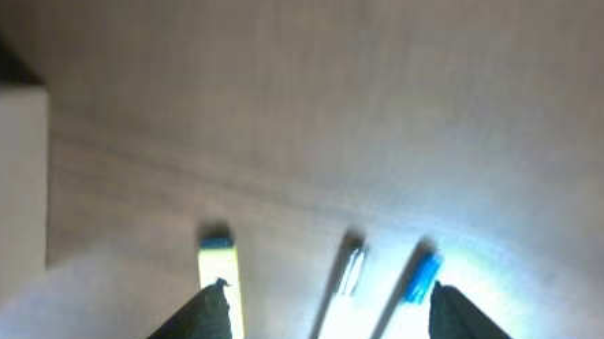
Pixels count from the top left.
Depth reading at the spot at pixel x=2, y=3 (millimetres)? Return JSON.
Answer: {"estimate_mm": 288}
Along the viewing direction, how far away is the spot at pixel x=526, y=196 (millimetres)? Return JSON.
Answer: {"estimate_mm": 308}
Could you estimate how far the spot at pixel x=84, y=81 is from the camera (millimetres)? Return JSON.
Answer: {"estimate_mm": 299}
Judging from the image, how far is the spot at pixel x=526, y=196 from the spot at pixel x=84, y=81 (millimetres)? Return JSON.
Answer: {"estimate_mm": 314}
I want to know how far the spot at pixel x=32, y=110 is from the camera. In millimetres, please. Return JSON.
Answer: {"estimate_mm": 285}
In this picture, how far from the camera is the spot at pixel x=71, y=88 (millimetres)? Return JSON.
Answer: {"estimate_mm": 301}
